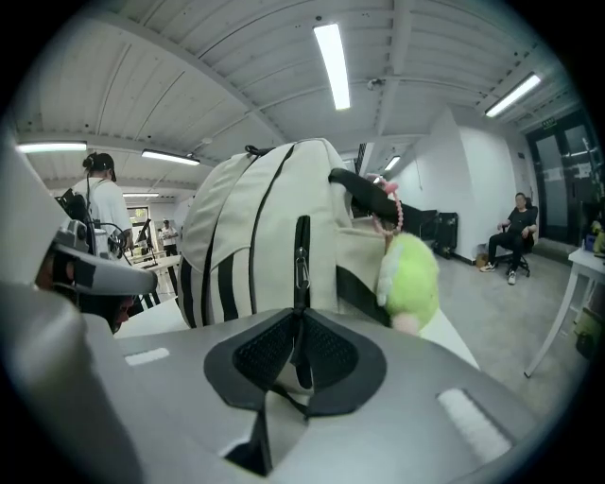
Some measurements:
the surface at column 307, row 181 farther than the surface at column 397, row 212 by: 0.04 meters
spatial distance the surface at column 408, row 194 to the surface at column 397, row 212: 4.81 meters
the surface at column 328, row 120 depth value: 2.26 meters
dist the surface at column 328, row 120 to the surface at column 232, row 138: 1.95 meters
measured depth of the surface at column 196, row 184: 4.00 meters
farther of the surface at column 390, row 234 and the surface at column 232, row 138: the surface at column 232, row 138
